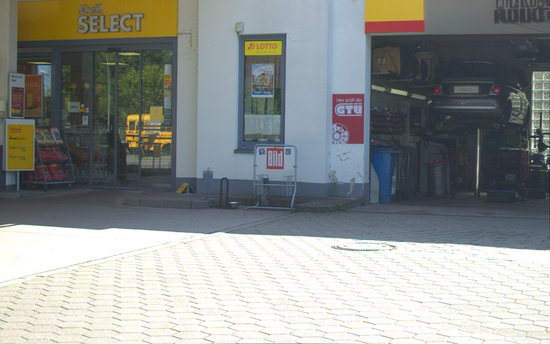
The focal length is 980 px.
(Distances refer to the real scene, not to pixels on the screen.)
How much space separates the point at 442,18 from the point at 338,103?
2379mm

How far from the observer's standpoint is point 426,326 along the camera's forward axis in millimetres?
6855

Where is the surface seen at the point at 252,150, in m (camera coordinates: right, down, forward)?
(-0.39, -0.34, 18.36)

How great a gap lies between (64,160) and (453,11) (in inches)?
324

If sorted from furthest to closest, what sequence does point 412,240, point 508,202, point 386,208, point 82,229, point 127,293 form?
point 508,202 → point 386,208 → point 82,229 → point 412,240 → point 127,293

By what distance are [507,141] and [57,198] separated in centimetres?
1246

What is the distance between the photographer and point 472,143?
24223 millimetres

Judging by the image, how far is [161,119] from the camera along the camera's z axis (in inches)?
928

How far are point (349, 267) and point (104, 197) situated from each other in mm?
8800

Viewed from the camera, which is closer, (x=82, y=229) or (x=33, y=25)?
(x=82, y=229)

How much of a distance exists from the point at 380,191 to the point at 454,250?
308 inches

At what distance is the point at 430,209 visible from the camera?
51.0ft

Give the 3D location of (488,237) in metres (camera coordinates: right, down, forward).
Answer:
(2.64, 0.84, 12.06)

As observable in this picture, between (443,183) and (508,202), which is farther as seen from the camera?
(443,183)

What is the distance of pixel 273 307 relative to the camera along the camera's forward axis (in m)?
7.39

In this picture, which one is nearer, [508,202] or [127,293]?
[127,293]

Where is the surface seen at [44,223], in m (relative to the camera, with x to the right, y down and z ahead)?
(-3.05, 0.73, 13.11)

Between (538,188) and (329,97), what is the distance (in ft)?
18.7

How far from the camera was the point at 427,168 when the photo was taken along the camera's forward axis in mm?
23082

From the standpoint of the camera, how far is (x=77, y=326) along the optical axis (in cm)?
670

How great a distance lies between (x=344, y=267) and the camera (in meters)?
9.40

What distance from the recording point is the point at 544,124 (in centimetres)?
2542

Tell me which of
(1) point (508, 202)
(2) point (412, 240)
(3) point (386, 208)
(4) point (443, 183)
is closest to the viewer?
(2) point (412, 240)
